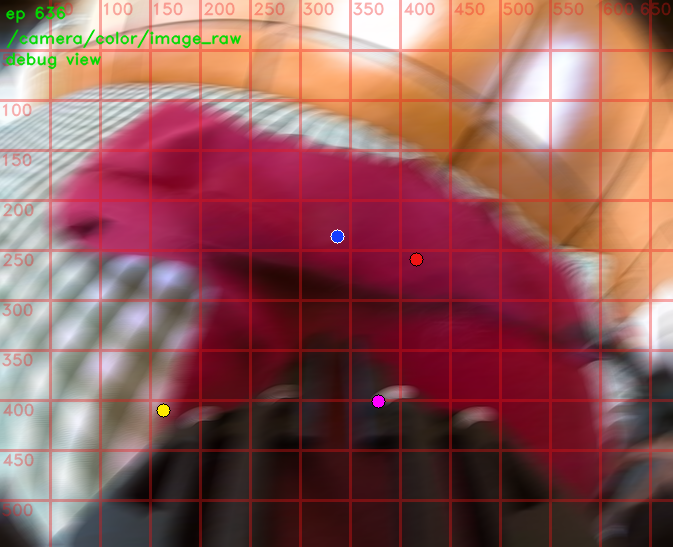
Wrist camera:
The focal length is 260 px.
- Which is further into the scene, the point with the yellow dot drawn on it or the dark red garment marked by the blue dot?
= dark red garment marked by the blue dot
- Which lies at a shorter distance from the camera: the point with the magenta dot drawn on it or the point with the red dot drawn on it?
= point with the magenta dot drawn on it
